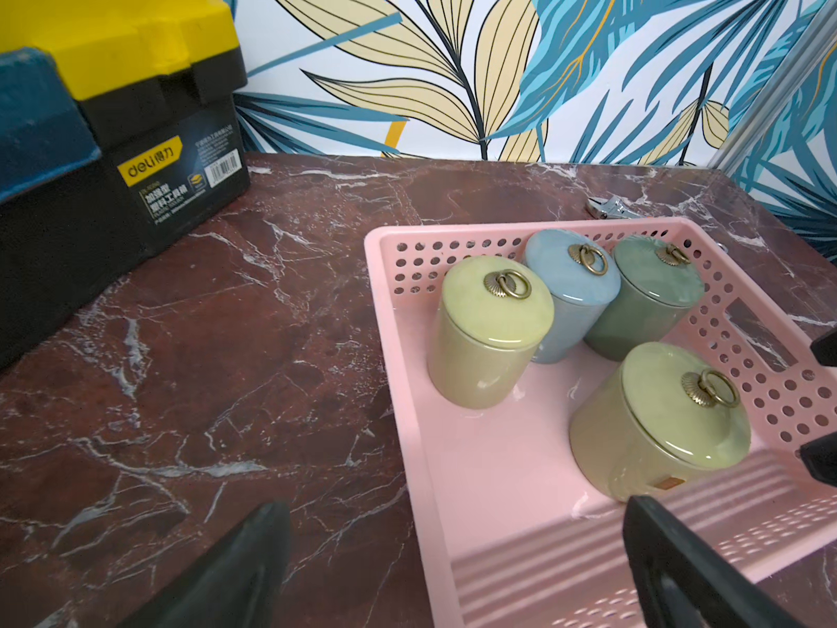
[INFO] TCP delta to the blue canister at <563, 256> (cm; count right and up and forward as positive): [8.3, 0.1, 19.9]
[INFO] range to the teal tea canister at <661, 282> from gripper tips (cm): 26.1
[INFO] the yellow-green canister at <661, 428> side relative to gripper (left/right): right
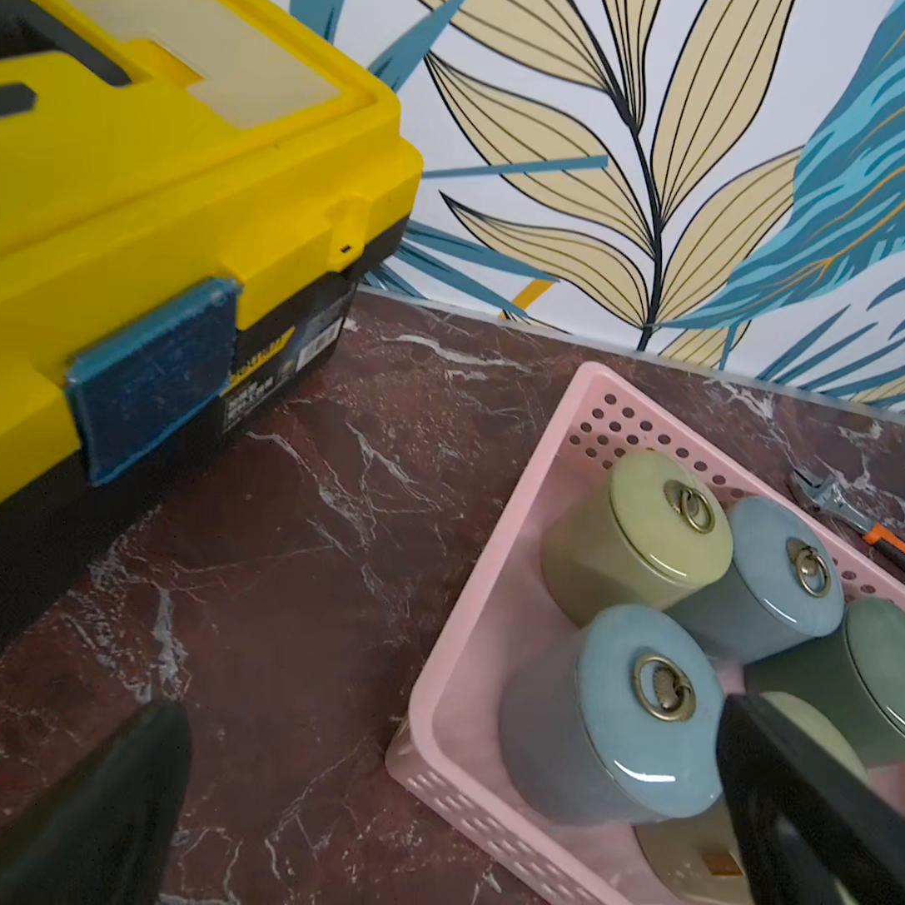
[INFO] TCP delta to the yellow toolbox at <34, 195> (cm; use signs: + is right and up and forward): [-11.9, 6.6, 10.5]
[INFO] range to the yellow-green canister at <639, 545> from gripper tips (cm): 22.2
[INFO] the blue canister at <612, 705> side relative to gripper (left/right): right
